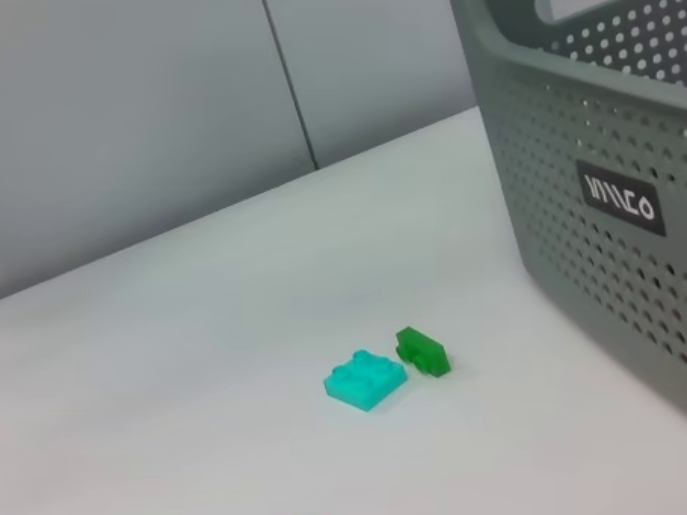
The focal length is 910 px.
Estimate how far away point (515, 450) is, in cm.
41.3
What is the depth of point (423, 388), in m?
0.479
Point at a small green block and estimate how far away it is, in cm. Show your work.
Location: (423, 351)
Endpoints: (395, 335), (448, 370)
Size in pixels = √((448 - 395)² + (370 - 335)²) = 64 px
Actual size ≈ 3.5 cm
Distance = focal length × actual size / size in pixels = 910 × 3.5 / 64 = 49.8 cm
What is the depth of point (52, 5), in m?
0.789
